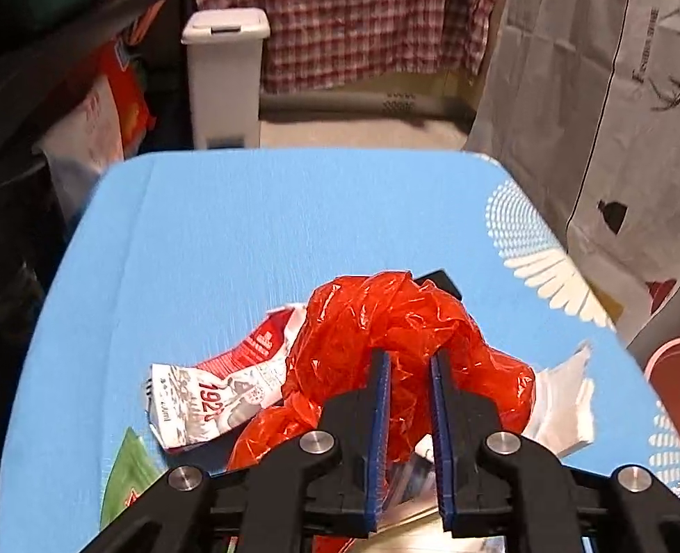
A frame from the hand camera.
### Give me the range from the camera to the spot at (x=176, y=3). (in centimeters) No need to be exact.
86 centimeters

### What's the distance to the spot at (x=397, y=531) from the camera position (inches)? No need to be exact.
6 inches

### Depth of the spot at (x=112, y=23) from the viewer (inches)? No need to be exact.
17 inches

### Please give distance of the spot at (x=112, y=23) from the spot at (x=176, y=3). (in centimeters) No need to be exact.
58 centimeters

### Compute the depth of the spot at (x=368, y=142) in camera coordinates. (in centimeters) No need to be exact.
116 centimeters

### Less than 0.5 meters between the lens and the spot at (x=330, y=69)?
No

